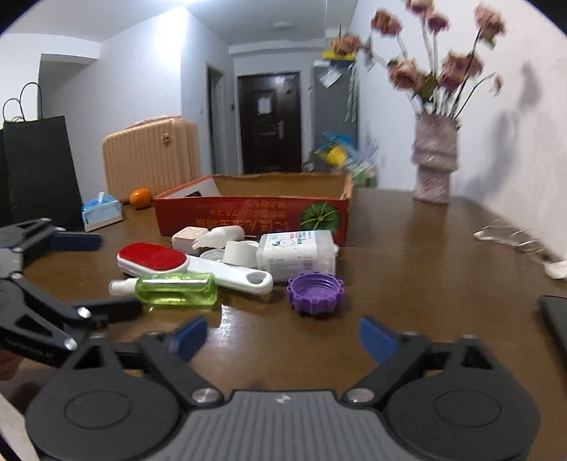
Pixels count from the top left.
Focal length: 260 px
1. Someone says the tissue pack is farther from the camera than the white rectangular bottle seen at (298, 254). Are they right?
Yes
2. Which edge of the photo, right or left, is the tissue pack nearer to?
Left
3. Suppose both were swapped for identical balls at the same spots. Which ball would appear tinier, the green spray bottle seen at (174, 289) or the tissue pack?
The tissue pack
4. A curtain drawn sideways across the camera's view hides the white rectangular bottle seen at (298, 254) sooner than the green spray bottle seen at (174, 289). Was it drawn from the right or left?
Right
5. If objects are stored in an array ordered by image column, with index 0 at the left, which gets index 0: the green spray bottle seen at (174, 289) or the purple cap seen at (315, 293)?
The green spray bottle
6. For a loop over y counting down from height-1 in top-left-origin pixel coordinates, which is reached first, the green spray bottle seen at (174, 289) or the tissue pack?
The green spray bottle
